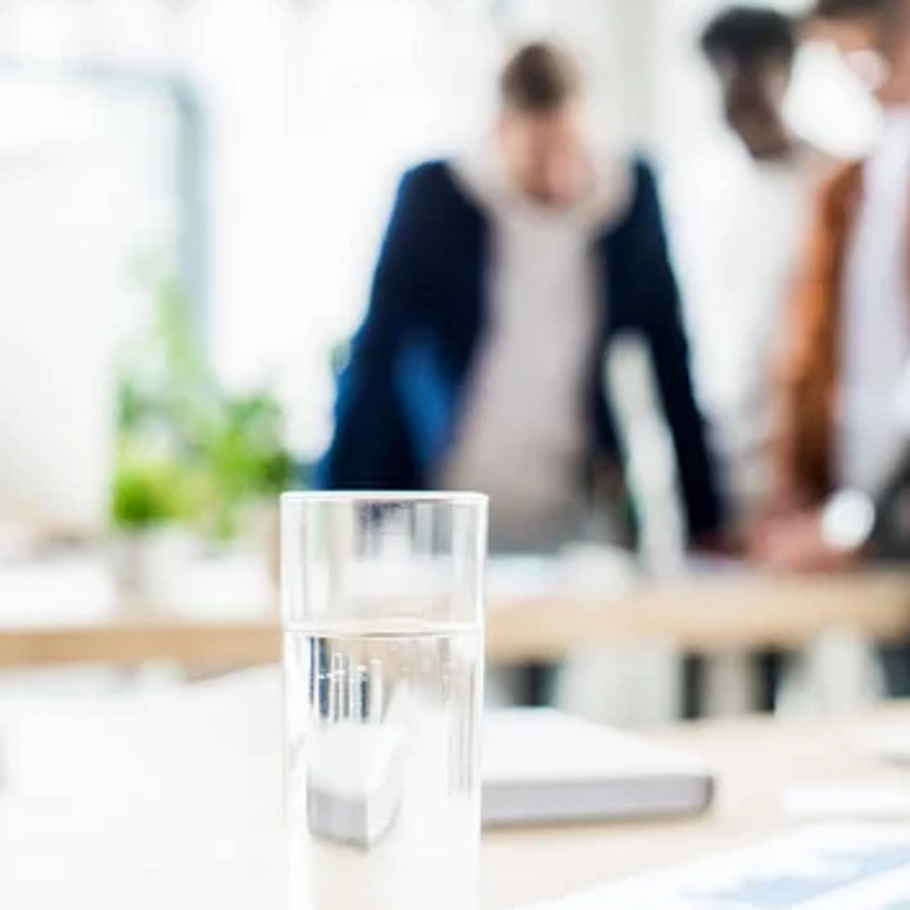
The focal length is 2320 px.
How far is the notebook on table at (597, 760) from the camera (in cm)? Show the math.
Edge pixels: (481, 779), (714, 779)
Real size ~ 11.4 cm
Apparent size = 714 - 481 = 233 px
Depth = focal length * real size / apparent size = 2320 * 11.4 / 233 = 113.5 cm
